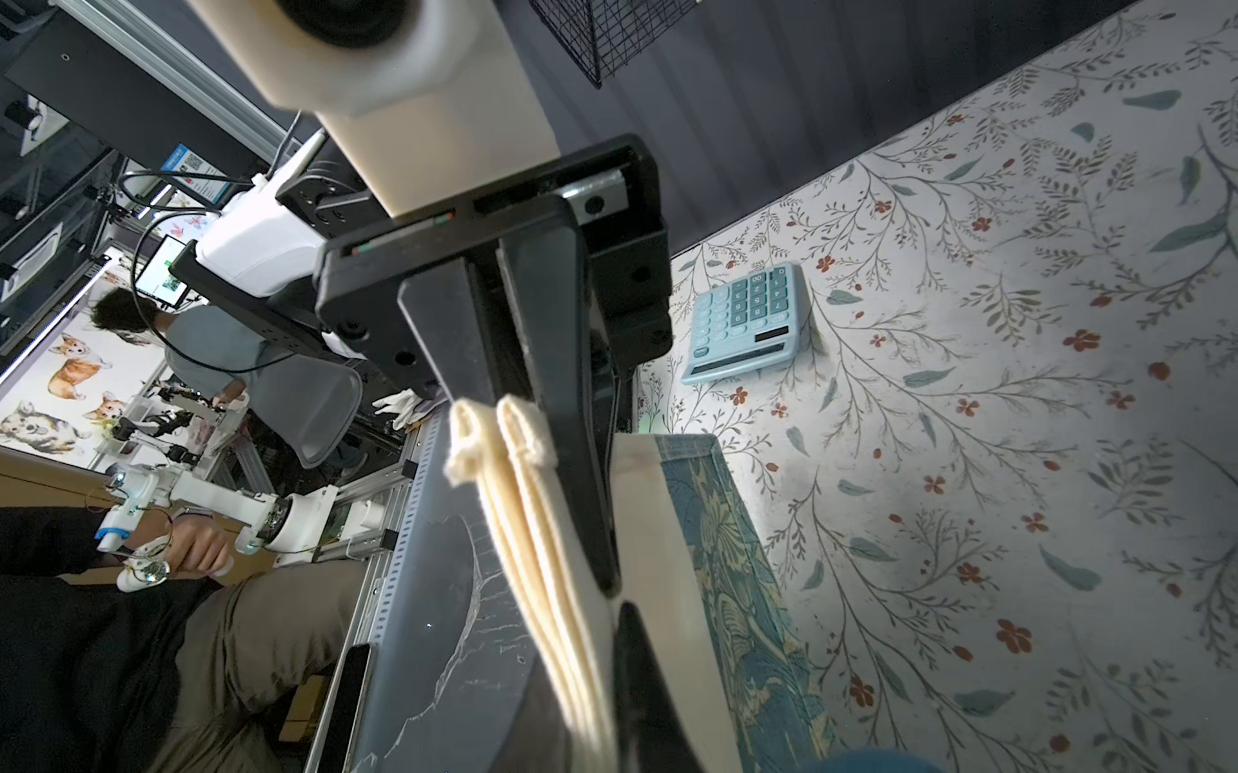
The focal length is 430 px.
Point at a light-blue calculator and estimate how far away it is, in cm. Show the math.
Location: (750, 315)
Edges: (690, 334), (808, 307)
Apparent size = √((808 − 690)² + (334 − 307)²) = 121 px
Actual size ≈ 12.8 cm
Distance from the camera = focal length × actual size / apparent size = 430 × 12.8 / 121 = 45.5 cm
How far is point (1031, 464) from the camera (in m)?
0.29
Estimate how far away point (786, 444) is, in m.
0.41
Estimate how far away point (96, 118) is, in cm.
59.4
